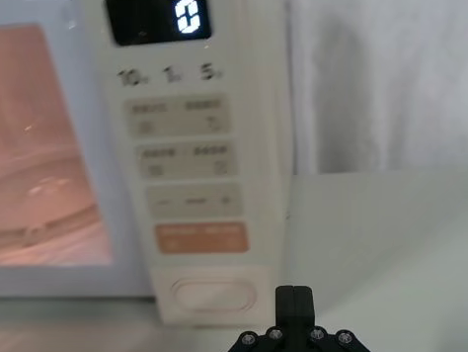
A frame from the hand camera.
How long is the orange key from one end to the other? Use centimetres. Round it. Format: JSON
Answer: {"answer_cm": 6}
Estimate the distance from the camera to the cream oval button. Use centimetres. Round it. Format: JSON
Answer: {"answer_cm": 26}
